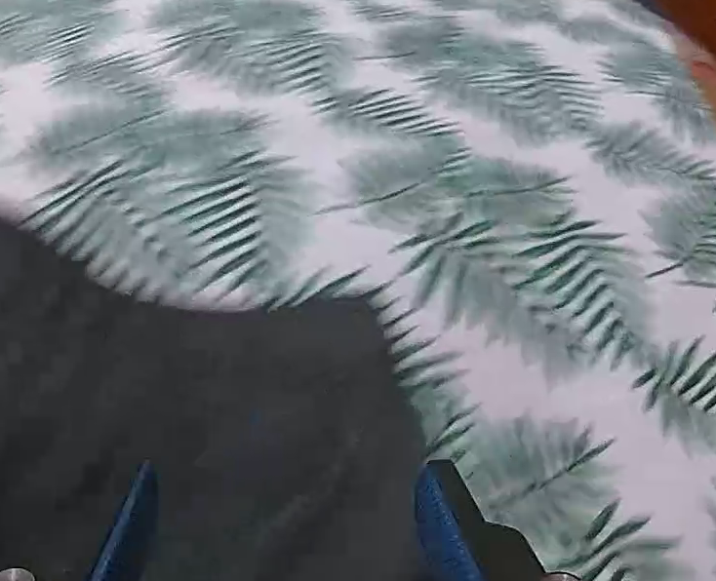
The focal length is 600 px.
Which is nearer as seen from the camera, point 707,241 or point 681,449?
point 681,449

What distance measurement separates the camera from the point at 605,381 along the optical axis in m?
0.29

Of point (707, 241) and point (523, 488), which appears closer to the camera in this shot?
point (523, 488)

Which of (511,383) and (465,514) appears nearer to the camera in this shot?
(465,514)

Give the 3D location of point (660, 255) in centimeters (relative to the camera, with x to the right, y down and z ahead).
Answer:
(19.8, -2.4, 35.5)

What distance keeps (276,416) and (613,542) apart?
15.7 cm

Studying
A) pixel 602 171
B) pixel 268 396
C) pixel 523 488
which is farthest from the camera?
pixel 602 171

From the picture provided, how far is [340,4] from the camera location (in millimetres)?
548

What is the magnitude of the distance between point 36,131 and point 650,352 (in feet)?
1.32

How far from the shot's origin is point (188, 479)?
187 mm

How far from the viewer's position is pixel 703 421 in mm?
276

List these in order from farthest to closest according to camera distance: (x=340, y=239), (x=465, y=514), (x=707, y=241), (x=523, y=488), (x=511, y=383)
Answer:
(x=707, y=241) → (x=340, y=239) → (x=511, y=383) → (x=523, y=488) → (x=465, y=514)

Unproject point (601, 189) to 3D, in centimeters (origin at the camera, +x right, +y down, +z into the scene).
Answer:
(17.2, -7.1, 39.2)

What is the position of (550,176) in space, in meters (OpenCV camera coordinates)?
(0.135, -0.079, 0.398)

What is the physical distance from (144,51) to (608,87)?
1.282 ft

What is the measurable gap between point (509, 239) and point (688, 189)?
16.5 centimetres

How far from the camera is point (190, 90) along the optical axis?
405 millimetres

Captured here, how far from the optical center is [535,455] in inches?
10.02

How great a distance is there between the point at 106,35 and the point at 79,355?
0.36 metres

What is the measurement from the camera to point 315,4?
0.54 metres

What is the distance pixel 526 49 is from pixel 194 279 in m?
0.40

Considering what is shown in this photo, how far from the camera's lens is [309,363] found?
233mm

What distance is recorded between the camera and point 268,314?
256 millimetres
